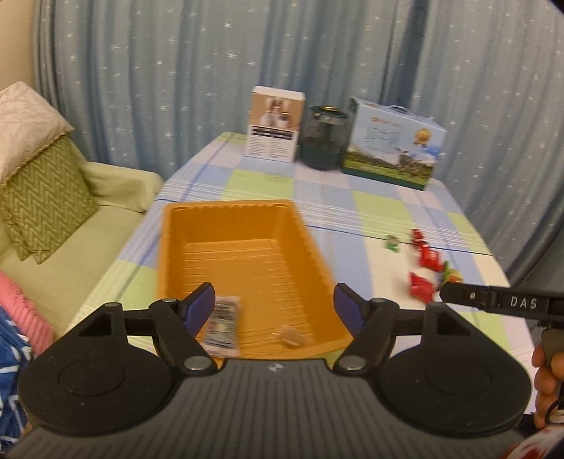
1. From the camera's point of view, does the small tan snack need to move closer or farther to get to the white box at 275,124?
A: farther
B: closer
A: farther
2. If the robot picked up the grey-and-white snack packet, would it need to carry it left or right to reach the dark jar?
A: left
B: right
B: right
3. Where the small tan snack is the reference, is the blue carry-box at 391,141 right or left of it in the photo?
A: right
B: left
A: right
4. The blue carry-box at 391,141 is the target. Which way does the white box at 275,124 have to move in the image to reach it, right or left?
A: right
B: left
A: right
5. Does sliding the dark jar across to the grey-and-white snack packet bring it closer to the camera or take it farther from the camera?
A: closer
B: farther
A: closer
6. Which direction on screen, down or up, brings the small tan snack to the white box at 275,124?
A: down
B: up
B: up
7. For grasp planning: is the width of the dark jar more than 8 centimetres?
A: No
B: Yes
B: Yes
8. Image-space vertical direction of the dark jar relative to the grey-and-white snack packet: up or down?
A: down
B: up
B: up
